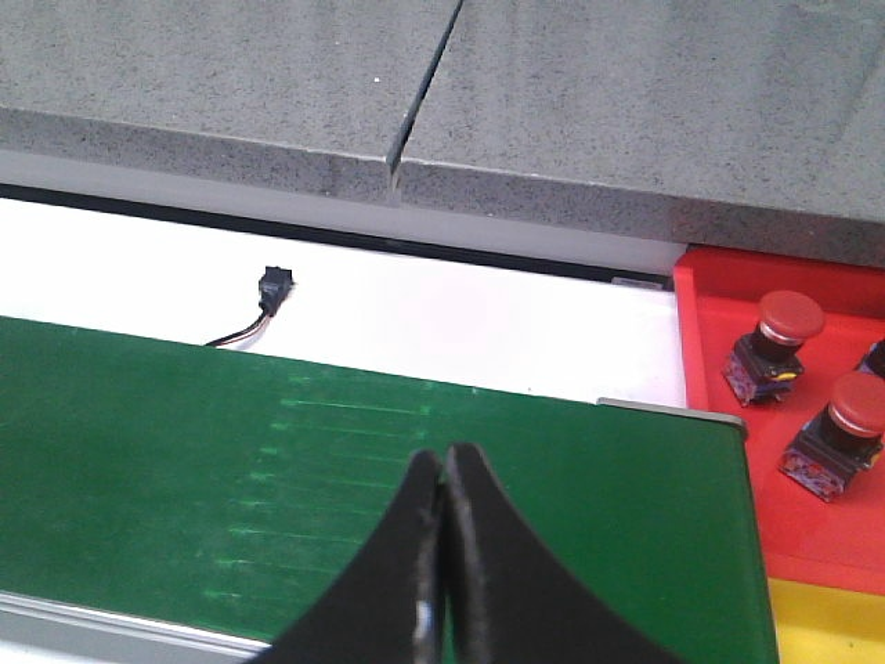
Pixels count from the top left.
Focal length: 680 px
Prompt: You're trying to reach the red tray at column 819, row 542. Move left or right?
Response: right

Prompt: how far to the red button at column 791, row 314 from the fingertips
Measure in cm.
Response: 35.9 cm

Prompt: fingertips to the red tray, forward component along the gripper's pointing direction only in cm?
Response: 22.4 cm

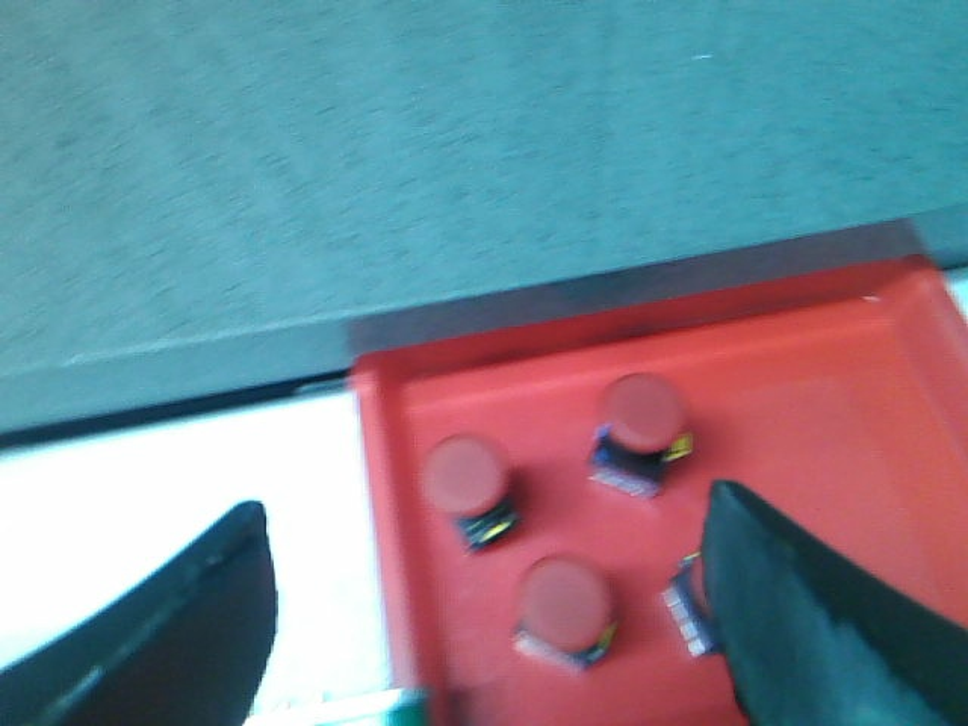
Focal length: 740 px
Prompt: You're trying to reach the red tray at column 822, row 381. Move left or right?
Response: right

Prompt: fingertips to the red tray, forward component along the gripper's pointing direction only in cm?
Response: 28.6 cm

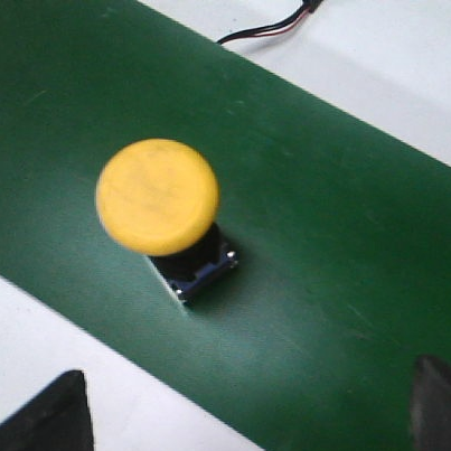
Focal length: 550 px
Prompt: You're trying to reach the yellow button. Move left or right?
Response: left

Prompt: fingertips to the yellow button, forward component along the gripper's pointing direction only in cm?
Response: 5.0 cm

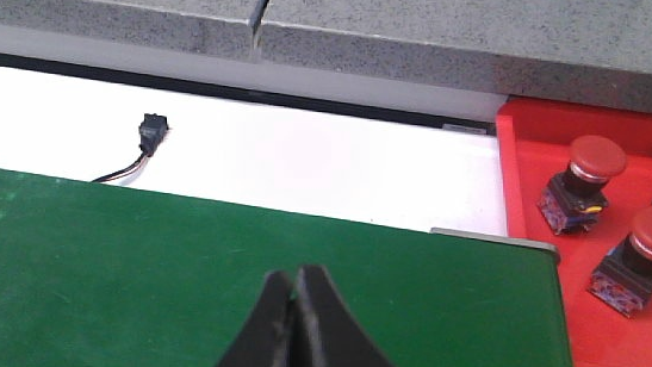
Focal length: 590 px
Prompt: You're trying to reach the red tray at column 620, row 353. Move left or right?
Response: right

Prompt: fingertips to the red tray, forward component along the gripper's pointing direction only in cm?
Response: 22.3 cm

